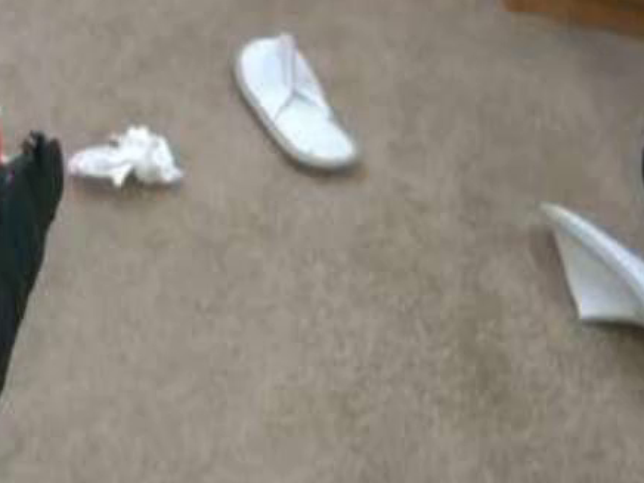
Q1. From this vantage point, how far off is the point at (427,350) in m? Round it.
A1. 0.61 metres.

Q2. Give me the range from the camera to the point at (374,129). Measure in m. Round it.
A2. 0.88 metres.

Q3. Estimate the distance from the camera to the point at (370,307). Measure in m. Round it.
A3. 0.64 metres.

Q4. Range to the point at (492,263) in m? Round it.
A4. 0.72 metres.

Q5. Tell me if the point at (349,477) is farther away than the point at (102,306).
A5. Nope.

